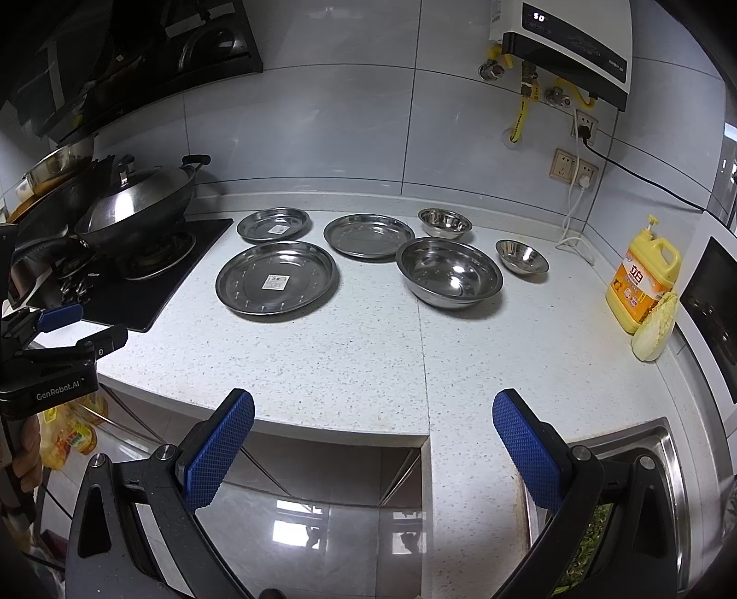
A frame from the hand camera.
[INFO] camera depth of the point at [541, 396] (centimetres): 32.9
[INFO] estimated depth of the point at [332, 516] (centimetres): 80.9
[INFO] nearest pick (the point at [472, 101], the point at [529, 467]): point at [529, 467]
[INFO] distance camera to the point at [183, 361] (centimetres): 33.2
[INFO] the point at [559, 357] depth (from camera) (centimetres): 38.0
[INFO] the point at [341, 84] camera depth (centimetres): 48.4
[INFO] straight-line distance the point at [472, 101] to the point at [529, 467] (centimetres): 70.1
